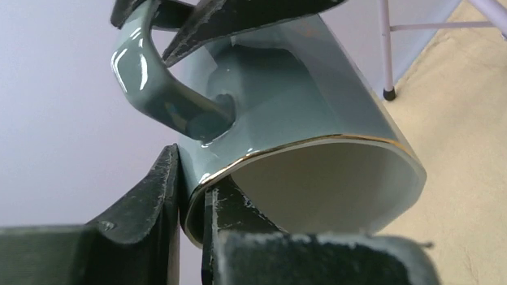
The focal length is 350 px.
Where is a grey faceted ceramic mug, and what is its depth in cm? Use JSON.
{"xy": [284, 124], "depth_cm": 9.9}
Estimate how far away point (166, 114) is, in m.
0.098
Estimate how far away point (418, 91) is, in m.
0.562
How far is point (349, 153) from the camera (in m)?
0.130
